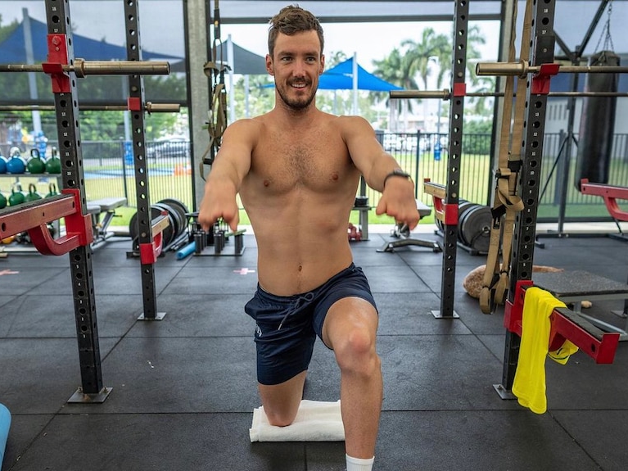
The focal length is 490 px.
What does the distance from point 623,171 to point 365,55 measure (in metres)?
4.18

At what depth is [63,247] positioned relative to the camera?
6.55ft

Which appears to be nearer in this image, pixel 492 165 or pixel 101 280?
pixel 101 280

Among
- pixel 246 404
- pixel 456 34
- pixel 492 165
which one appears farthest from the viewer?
pixel 492 165

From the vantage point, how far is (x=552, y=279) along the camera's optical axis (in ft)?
10.7

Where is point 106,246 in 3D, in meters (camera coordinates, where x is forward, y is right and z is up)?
(5.92, -2.52, -0.13)

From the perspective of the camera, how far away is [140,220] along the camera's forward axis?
323cm

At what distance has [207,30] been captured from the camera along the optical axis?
6028 mm

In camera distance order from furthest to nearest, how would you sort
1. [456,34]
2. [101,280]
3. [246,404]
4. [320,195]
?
[101,280], [456,34], [246,404], [320,195]

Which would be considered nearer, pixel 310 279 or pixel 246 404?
pixel 310 279

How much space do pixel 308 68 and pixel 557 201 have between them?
7.03 metres

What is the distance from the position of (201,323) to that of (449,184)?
6.24 feet

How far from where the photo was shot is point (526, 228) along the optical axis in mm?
2176

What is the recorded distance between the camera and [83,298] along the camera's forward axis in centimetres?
225

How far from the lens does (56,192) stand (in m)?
5.93

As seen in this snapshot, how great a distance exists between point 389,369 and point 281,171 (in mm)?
1418

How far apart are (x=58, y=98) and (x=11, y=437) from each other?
57.0 inches

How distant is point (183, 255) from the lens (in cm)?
532

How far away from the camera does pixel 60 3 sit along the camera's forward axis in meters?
2.04

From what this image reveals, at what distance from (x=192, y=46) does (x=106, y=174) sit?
2326 mm

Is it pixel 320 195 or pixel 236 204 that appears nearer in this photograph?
pixel 236 204

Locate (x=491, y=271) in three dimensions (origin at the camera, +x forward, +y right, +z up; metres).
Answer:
(2.10, 0.75, -0.15)

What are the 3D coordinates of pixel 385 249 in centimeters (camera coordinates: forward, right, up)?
(569, 82, -16)
